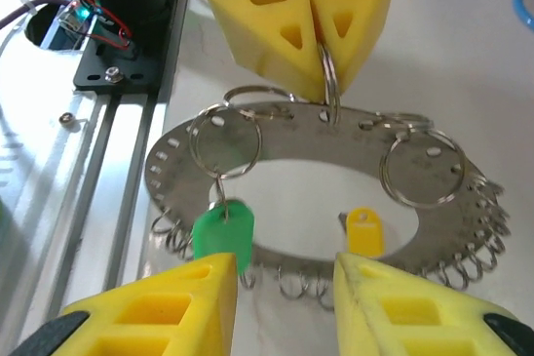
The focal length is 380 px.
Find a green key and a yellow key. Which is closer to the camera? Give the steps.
Green key: pixel (222, 234), depth: about 13.1 cm
Yellow key: pixel (362, 232), depth: about 22.9 cm
Comparison: 13.1 < 22.9
Answer: green key
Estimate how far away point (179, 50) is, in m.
0.346
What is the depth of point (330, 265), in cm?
22.6
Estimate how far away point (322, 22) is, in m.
0.093
